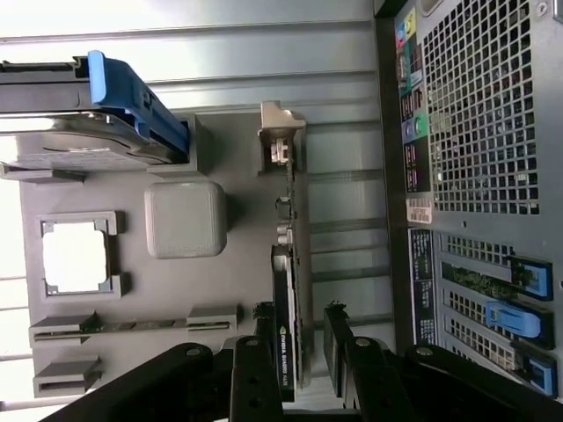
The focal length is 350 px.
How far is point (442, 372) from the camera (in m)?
0.090
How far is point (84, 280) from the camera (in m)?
0.244
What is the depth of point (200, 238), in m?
0.126
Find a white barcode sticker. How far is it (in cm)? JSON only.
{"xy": [419, 207], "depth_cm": 24.1}
